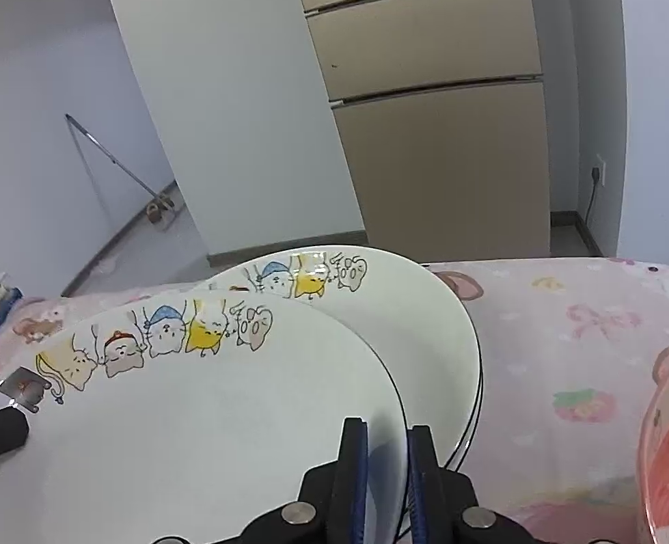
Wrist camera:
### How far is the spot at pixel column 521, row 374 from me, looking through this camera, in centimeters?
19.5 cm.

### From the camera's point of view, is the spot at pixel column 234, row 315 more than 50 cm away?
No.

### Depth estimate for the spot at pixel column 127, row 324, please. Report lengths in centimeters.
20.6 cm.

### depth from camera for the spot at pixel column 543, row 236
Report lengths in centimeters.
107.4 cm.

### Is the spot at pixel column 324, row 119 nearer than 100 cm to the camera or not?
No.

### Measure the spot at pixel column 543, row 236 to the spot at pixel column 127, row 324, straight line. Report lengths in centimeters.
111.9 cm.

